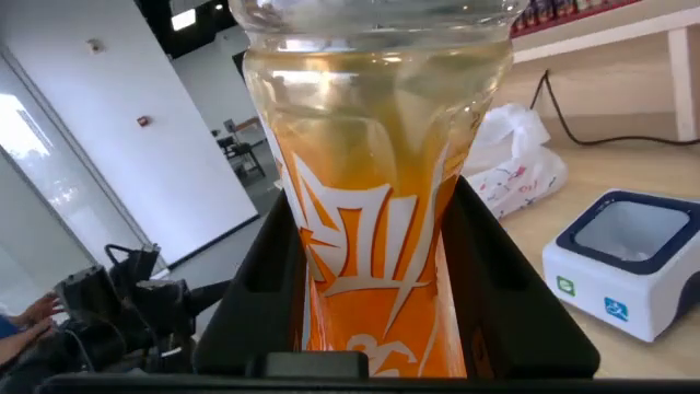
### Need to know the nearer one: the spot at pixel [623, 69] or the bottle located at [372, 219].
bottle located at [372, 219]

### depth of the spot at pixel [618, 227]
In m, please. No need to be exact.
0.31

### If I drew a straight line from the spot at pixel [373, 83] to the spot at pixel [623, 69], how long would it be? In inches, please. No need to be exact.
28

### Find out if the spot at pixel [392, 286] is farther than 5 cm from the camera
Yes

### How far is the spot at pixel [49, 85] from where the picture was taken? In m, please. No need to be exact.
2.81

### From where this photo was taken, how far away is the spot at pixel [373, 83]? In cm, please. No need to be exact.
7

